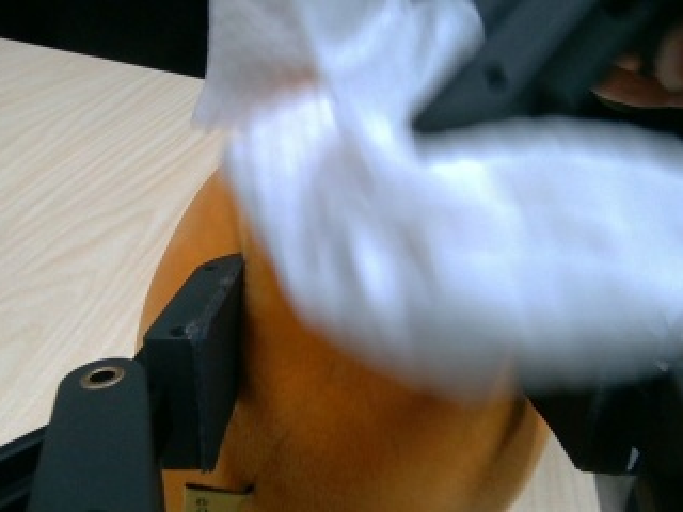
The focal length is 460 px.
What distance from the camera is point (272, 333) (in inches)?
3.43

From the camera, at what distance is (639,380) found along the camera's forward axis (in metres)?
0.068

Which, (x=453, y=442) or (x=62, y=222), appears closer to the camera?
(x=453, y=442)

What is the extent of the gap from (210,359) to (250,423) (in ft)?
0.069

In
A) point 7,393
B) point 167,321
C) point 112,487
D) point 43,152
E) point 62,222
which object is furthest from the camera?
point 43,152

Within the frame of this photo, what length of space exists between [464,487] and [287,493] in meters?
0.033

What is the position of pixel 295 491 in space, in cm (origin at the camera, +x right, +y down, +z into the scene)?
(-0.8, 4.3, 8.4)

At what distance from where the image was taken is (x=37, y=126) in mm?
330

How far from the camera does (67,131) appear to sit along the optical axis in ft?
1.082

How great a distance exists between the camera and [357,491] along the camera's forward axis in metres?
0.082

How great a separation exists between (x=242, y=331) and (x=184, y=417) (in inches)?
0.91

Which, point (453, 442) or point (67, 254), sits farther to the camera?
point (67, 254)

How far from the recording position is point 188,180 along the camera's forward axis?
29.9 cm

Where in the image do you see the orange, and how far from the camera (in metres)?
[353, 417], 0.082 metres

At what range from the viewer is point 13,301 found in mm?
203

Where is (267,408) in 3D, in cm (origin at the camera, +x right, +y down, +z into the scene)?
(-1.4, 2.8, 8.6)

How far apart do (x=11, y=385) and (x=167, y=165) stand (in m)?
0.176

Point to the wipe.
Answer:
[481,257]

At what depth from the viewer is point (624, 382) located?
0.222 feet
